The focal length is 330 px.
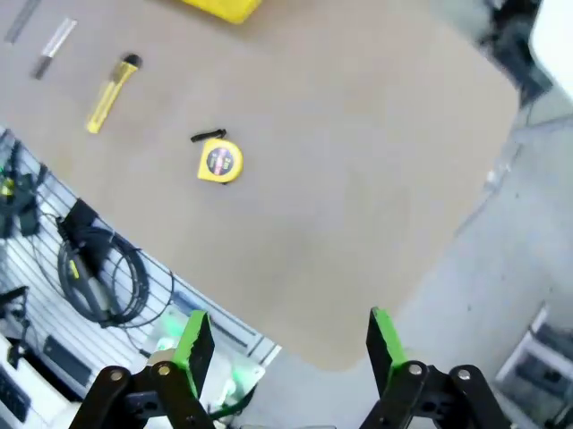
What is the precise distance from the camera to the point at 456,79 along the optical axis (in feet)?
1.367

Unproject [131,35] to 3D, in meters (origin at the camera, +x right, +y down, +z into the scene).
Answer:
(-0.272, -0.344, 0.480)

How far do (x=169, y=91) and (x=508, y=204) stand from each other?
1.561 m

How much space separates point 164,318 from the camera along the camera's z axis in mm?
732

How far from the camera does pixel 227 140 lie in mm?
475

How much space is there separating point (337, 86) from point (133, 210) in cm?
37.8

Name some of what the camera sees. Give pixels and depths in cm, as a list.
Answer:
- knife [111,94]: 49.4 cm

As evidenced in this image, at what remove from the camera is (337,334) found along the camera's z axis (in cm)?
47.6

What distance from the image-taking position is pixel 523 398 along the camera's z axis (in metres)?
1.166

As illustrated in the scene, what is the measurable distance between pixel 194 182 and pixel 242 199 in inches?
3.17

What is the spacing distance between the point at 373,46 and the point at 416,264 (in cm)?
33.5

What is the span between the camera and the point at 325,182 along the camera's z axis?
1.512 ft

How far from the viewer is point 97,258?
28.12 inches

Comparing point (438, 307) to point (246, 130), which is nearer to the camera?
point (246, 130)

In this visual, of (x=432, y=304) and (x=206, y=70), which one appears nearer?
(x=206, y=70)

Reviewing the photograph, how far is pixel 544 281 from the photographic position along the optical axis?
131.4 cm

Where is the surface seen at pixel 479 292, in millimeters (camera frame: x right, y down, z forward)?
(974, 334, 1378)
